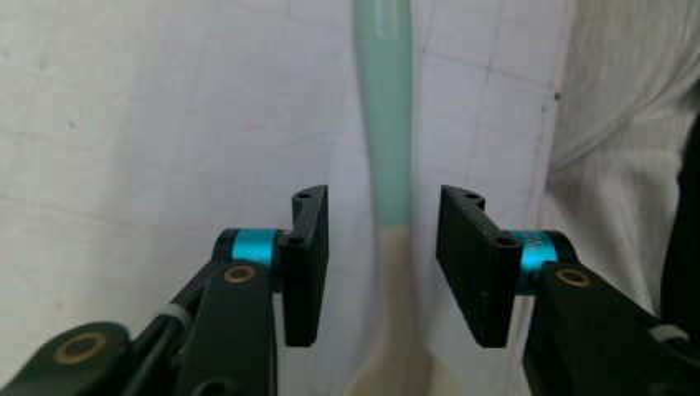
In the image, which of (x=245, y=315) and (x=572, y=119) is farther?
(x=572, y=119)

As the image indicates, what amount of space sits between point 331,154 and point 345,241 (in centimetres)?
3.0

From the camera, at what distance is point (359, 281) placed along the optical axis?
0.119m

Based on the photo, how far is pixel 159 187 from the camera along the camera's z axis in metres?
0.115

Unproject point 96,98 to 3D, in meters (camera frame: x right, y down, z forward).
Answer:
(-0.082, -0.032, 0.115)

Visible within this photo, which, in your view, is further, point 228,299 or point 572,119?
point 572,119

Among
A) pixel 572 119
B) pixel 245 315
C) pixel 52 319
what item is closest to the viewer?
pixel 245 315

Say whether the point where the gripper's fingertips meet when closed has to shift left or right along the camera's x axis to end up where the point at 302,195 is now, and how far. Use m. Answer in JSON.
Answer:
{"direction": "left", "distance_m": 0.022}

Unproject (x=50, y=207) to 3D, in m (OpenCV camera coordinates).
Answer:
(-0.095, 0.003, 0.113)

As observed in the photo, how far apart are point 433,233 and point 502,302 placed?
0.165ft

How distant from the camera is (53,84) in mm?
114

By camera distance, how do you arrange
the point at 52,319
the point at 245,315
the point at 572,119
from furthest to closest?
the point at 572,119 > the point at 52,319 > the point at 245,315

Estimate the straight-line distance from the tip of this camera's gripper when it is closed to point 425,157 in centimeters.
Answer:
2.8

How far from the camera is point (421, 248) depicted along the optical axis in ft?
0.399

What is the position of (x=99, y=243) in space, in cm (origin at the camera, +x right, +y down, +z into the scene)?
(-8.0, 1.4, 11.3)

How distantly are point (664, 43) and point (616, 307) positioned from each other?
19.3 cm

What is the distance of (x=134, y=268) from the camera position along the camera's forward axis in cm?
11.4

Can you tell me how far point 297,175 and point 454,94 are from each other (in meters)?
0.061

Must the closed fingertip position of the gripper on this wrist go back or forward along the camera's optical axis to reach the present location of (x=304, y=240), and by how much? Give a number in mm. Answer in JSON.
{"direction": "back", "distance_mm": 42}

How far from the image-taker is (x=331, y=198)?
0.393 feet

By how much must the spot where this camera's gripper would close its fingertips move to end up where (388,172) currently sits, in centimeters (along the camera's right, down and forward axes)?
(0.3, -1.6, 0.7)

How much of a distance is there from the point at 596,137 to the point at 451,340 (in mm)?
142

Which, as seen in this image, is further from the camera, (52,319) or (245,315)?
(52,319)

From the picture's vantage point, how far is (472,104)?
0.125m

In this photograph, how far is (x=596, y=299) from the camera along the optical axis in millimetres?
63

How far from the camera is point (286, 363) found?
11.6 centimetres
